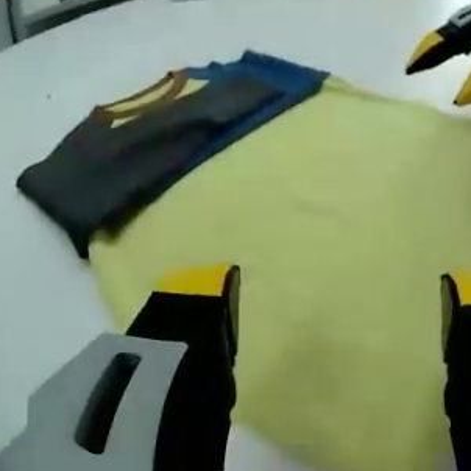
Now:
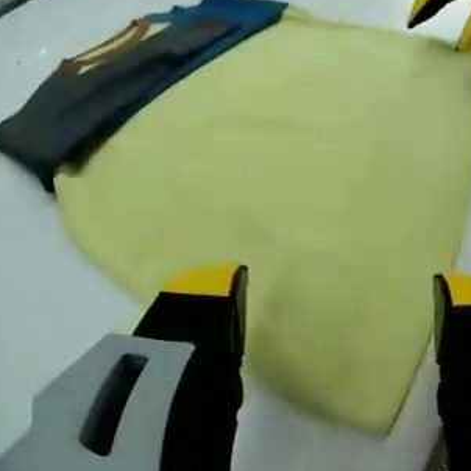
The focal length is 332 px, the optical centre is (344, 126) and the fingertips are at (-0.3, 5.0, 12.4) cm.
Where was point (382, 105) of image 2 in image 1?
[421, 194]
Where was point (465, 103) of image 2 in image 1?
out of view
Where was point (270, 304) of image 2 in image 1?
[289, 373]
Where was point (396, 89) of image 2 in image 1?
[432, 173]
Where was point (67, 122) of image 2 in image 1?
[101, 182]
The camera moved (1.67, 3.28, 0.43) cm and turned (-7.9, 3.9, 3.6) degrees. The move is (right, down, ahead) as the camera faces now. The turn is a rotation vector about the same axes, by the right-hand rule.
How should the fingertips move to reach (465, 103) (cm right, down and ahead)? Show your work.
In image 1: out of view, so can't triangulate
Depth ≈ 27.7 cm
Right of the camera ≈ 10.6 cm
Down from the camera ≈ -2.0 cm
From the fingertips = (right, down, depth) − fingertips = (10.6, -2.0, 27.7) − (-0.3, 5.0, 12.4) = (10.9, -7.0, 15.3) cm
Between the fingers? no
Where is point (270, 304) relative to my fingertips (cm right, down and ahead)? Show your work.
In image 1: (289, 373)
Lens distortion: too large to triangulate
Depth ≈ 13.6 cm
Right of the camera ≈ -3.5 cm
Down from the camera ≈ 8.4 cm
From the fingertips = (right, down, depth) − fingertips = (-3.5, 8.4, 13.6) − (-0.3, 5.0, 12.4) = (-3.2, 3.4, 1.2) cm
Between the fingers? no
